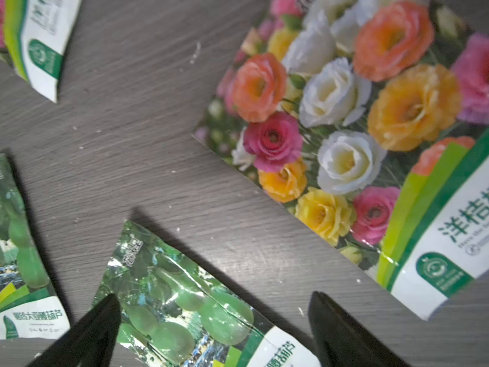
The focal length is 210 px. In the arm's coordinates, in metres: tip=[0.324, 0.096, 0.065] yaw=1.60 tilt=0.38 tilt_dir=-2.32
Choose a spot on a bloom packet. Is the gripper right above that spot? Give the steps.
Bloom packet: at (349, 127)
Going straight down, the gripper lands at: (241, 248)
Gap right in the image ~ 0.058 m
Gap up in the image ~ 0.075 m
Image right, in the arm's axes = (cos(yaw), sin(yaw)) = (cos(1.60), sin(1.60)) = (-0.029, 1.000)
Image up, in the arm's axes = (-sin(yaw), cos(yaw)) = (-1.000, -0.029)
Move = gap right * image right + gap up * image up = 0.058 * (-0.029, 1.000) + 0.075 * (-1.000, -0.029) = (-0.077, 0.056) m
New position = tip + move = (0.324, 0.096) + (-0.077, 0.056) = (0.247, 0.152) m
Distance to move = sqrt((-0.077)**2 + 0.056**2) = 0.095 m
Lined up (within 0.02 m)? 0.095 >= 0.02, so no
